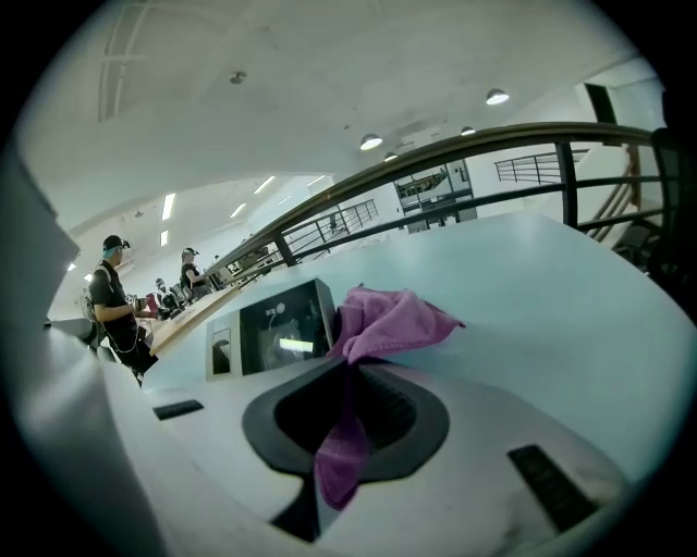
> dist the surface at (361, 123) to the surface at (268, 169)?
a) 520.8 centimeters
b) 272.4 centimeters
b) 272.4 centimeters
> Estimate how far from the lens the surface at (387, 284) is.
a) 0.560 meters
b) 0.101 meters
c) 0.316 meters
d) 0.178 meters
c) 0.316 meters
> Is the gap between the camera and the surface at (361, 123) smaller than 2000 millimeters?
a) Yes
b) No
b) No
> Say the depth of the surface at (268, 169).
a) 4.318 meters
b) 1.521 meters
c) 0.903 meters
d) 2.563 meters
d) 2.563 meters
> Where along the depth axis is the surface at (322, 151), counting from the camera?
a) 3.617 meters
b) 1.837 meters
a) 3.617 meters
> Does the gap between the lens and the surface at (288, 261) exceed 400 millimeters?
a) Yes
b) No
a) Yes
